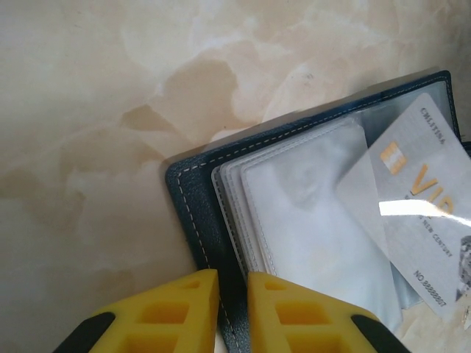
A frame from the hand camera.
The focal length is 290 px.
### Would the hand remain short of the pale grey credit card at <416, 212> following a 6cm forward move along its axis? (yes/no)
No

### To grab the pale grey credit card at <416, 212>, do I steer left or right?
Right

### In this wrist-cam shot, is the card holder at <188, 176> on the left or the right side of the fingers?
Left

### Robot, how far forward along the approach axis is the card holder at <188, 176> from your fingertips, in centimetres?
1.0cm

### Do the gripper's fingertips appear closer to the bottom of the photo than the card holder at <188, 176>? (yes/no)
Yes

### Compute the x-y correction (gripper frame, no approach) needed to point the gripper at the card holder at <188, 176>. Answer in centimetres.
Left: 1.3cm, then up: 3.4cm

